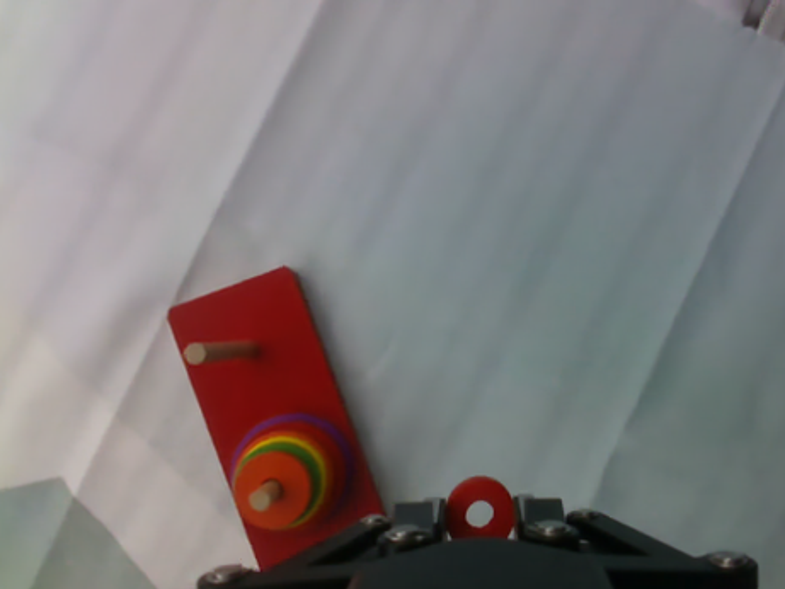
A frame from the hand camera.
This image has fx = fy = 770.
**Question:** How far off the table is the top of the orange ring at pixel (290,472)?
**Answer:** It reaches 58 mm.

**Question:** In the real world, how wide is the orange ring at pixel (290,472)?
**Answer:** Best guess: 28 mm.

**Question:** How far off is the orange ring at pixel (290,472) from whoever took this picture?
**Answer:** 304 mm, roughly.

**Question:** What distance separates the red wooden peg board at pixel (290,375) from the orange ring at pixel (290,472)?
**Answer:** 57 mm or so.

